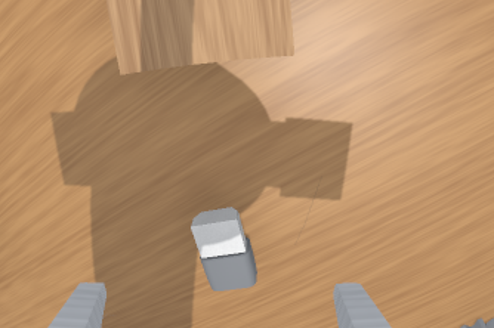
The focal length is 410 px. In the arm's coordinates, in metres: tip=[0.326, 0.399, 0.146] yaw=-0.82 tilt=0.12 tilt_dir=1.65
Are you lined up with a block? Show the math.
Block: pixel (195, 5)
Going straight down, the gripper lands at: (236, 174)
Gap right in the picture ≈ -0.012 m
Gap up in the picture ≈ 0.071 m
Picture right, in the arm's axes = (cos(yaw), sin(yaw)) = (cos(-0.82), sin(-0.82)) = (0.682, -0.731)
Picture up, in the arm's axes = (-sin(yaw), cos(yaw)) = (0.731, 0.682)
Move = gap right × picture right + gap up × picture up = -0.012 × (0.682, -0.731) + 0.071 × (0.731, 0.682) = (0.044, 0.057) m
Goal = tip + move = (0.326, 0.399) + (0.044, 0.057) = (0.370, 0.456) m
Distance to move = √(0.044² + 0.057²) = 0.072 m
Lined up (within 0.02 m)? 0.072 ≥ 0.02, so no
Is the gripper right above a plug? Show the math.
Plug: pixel (224, 250)
Going straight down, the gripper lands at: (236, 174)
Gap right in the picture ≈ -0.004 m
Gap up in the picture ≈ -0.031 m
Picture right, in the arm's axes = (cos(yaw), sin(yaw)) = (cos(-0.82), sin(-0.82)) = (0.682, -0.731)
Picture up, in the arm's axes = (-sin(yaw), cos(yaw)) = (0.731, 0.682)
Move = gap right × picture right + gap up × picture up = -0.004 × (0.682, -0.731) + (-0.031) × (0.731, 0.682) = (-0.025, -0.018) m
Goal = tip + move = (0.326, 0.399) + (-0.025, -0.018) = (0.301, 0.381) m
Distance to move = √((-0.025)² + (-0.018)²) = 0.031 m
Lined up (within 0.02 m)? 0.031 ≥ 0.02, so no
